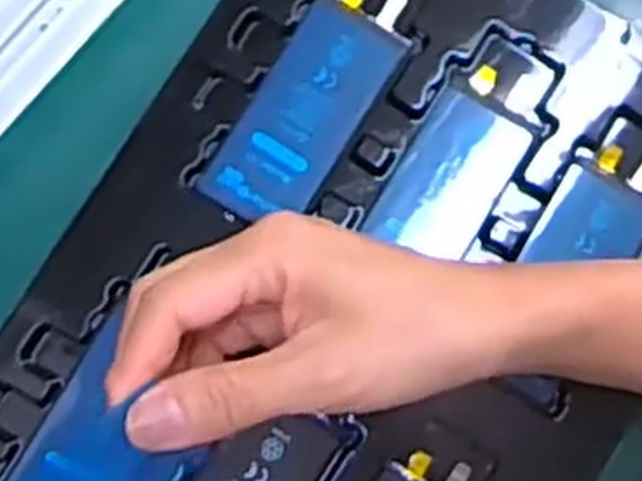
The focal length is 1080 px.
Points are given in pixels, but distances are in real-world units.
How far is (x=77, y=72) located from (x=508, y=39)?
0.590 feet

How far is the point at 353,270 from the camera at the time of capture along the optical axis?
33.3 centimetres

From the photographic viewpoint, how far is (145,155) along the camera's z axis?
0.444 m

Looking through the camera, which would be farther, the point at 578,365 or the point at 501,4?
the point at 501,4

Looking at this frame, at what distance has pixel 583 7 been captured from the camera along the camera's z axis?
44.5 centimetres

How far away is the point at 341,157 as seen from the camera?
0.441 meters

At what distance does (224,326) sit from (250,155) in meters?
0.089

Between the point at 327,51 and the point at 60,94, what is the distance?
0.114 m

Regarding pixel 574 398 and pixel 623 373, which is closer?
pixel 623 373

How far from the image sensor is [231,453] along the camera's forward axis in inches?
16.55

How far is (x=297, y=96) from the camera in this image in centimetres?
44.4

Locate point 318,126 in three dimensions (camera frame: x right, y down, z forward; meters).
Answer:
(0.000, -0.046, 0.442)

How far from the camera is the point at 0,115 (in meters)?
0.467

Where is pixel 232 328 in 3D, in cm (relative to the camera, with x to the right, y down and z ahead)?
(-3.0, 3.1, 37.8)

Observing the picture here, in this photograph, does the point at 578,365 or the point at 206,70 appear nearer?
the point at 578,365

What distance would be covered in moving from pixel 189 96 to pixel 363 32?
75mm

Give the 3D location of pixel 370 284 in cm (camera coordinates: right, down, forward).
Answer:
(1.5, 1.4, 33.2)

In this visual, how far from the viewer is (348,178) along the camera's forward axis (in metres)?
0.439

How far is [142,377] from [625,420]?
204 mm

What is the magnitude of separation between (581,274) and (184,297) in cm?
13.3

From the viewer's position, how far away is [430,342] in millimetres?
334
